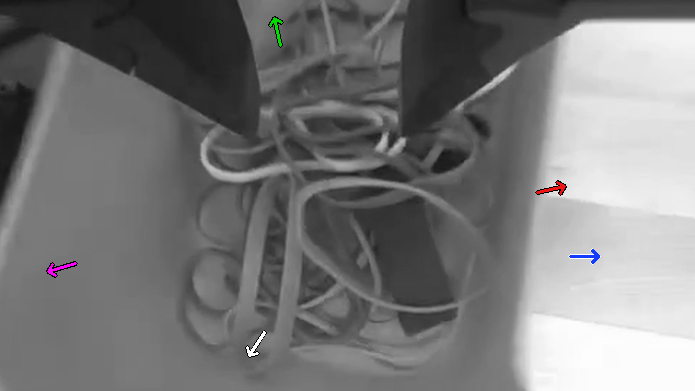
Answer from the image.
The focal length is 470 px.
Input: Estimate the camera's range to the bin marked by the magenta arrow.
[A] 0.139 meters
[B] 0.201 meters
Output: A
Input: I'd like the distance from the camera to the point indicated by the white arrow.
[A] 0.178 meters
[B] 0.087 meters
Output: A
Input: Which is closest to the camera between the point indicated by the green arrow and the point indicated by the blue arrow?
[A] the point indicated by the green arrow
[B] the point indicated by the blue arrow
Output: B
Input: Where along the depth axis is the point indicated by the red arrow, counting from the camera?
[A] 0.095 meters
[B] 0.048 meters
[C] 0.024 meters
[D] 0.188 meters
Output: D
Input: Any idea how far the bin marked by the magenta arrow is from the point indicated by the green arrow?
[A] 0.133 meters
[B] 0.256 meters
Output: A
